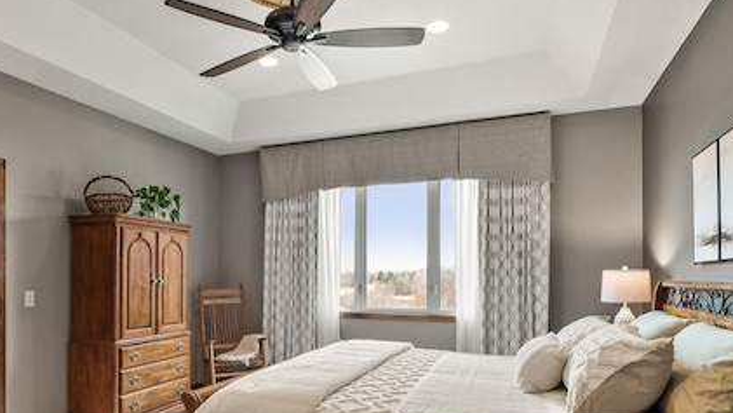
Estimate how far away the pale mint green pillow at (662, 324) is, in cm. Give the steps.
Opposite edges: (631, 325), (693, 320)
Physical size: about 30.7 cm
Apparent size = sqrt((693 - 631)^2 + (325 - 320)^2) = 62 px
Focal length: about 510 px
Distance = focal length * physical size / apparent size = 510 * 30.7 / 62 = 252.5 cm
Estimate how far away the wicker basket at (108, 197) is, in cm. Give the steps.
Opposite edges: (82, 195), (134, 195)
Physical size: about 40.7 cm
Apparent size = 134 - 82 = 52 px
Distance = focal length * physical size / apparent size = 510 * 40.7 / 52 = 399.2 cm
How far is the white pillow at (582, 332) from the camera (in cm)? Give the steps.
Opposite edges: (563, 352), (609, 318)
Physical size: about 30.8 cm
Apparent size = sqrt((609 - 563)^2 + (352 - 318)^2) = 57 px
Distance = focal length * physical size / apparent size = 510 * 30.8 / 57 = 275.6 cm
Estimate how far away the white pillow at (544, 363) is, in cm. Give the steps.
Opposite edges: (541, 335), (541, 393)
Physical size: about 26.6 cm
Apparent size = 393 - 335 = 58 px
Distance = focal length * physical size / apparent size = 510 * 26.6 / 58 = 233.9 cm
